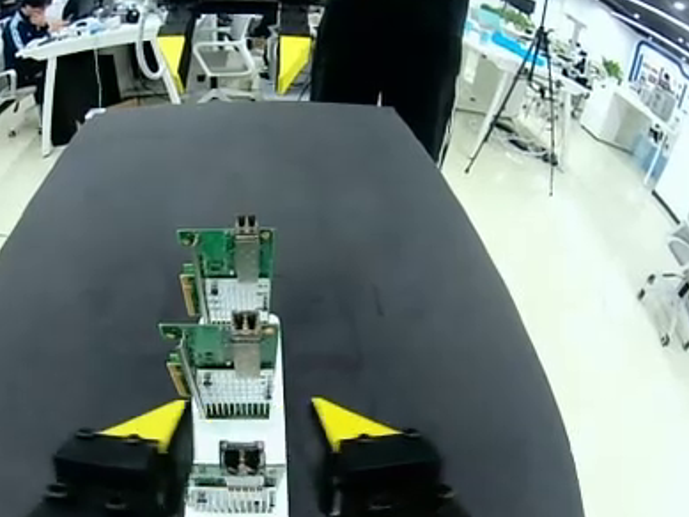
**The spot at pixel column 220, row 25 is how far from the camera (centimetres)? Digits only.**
205.0

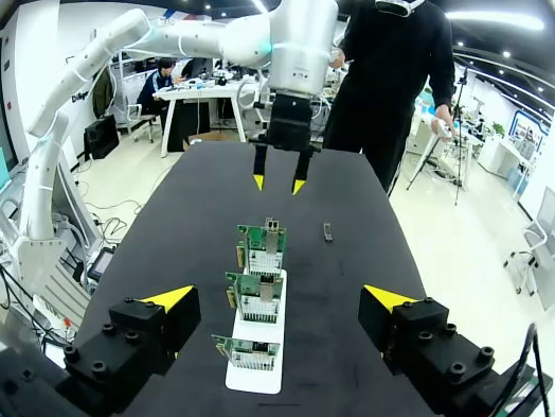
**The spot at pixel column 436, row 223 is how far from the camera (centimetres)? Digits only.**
170.1

